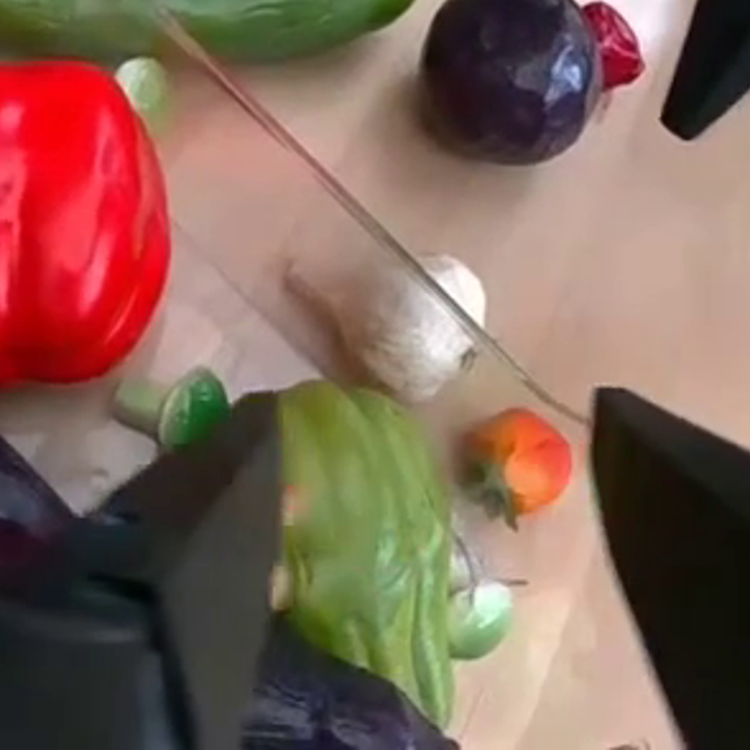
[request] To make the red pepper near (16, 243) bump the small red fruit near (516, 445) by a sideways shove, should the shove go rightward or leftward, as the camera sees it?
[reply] Rightward
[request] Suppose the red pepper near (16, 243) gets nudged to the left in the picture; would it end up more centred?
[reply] No
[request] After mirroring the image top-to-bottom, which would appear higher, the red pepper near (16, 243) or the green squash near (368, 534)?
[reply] The green squash
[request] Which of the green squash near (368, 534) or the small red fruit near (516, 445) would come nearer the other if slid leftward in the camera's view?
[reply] The small red fruit
